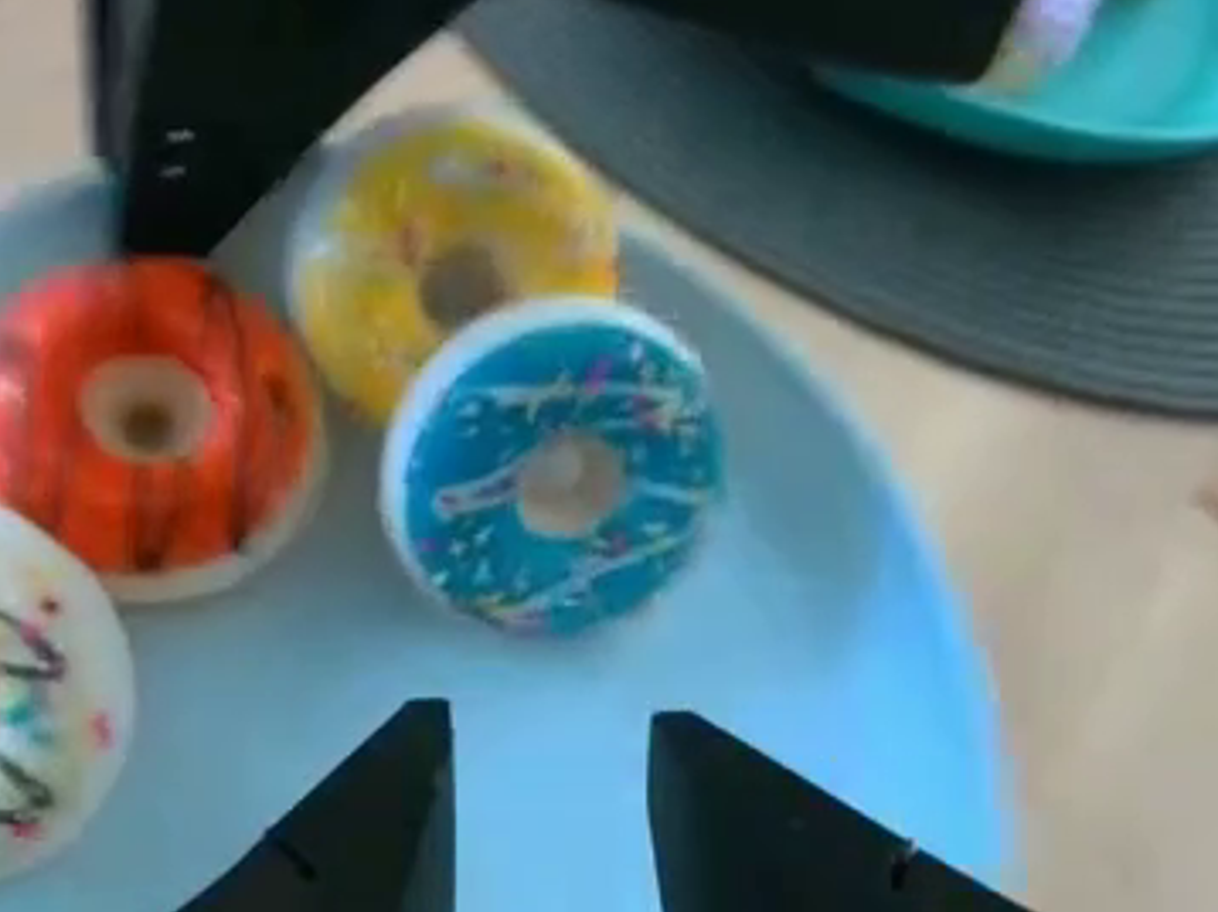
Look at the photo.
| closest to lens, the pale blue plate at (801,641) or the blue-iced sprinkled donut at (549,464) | blue-iced sprinkled donut |
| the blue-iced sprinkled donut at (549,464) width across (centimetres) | 4.7 |
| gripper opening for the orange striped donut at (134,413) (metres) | 0.050 |
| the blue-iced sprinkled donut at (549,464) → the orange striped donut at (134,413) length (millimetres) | 59 |
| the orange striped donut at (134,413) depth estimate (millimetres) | 155 |
